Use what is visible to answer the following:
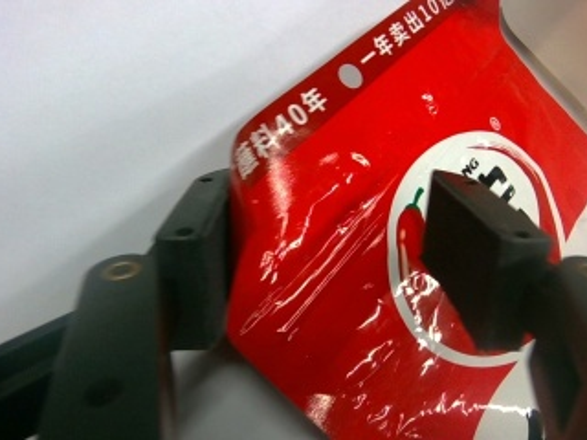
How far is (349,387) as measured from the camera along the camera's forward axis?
0.099m

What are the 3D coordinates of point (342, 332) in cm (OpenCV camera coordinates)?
(1.3, 2.9, 10.2)

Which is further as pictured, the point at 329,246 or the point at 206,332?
the point at 329,246

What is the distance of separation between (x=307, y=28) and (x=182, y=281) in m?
0.123

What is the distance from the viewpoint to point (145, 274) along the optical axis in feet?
0.238

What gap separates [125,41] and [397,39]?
8.9 centimetres

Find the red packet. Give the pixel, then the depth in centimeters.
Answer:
(323, 193), 10.9 centimeters

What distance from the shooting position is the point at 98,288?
0.069m

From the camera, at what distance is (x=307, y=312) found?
0.100 meters

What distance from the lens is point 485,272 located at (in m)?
0.079

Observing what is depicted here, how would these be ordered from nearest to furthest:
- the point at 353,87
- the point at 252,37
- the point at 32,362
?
the point at 32,362 → the point at 353,87 → the point at 252,37

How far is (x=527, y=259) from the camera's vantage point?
0.242 ft

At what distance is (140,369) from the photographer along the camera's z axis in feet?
0.174

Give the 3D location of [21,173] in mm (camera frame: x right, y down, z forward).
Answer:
(-72, -12, 107)

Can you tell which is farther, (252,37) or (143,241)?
(252,37)

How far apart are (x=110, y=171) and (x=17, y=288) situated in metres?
0.037

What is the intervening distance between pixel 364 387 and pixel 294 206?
0.050m

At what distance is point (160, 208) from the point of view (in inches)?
4.45
